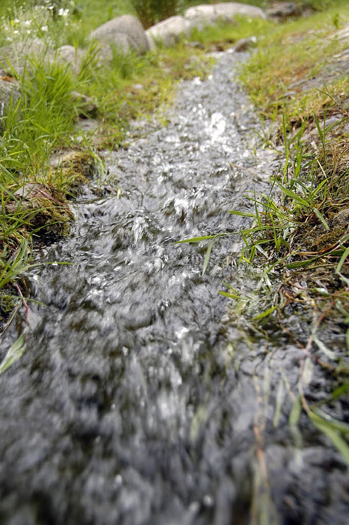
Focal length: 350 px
Q: Measure how far the rock at column 121, row 36 and pixel column 187, row 379 are from each other.
A: Approximately 2.239 m.
Q: I'm wondering how far pixel column 269, row 445 is from pixel column 220, row 330.
A: Approximately 0.223 m.
Q: What's the camera depth reading for the rock at column 121, row 36?
A: Approximately 2.154 m.
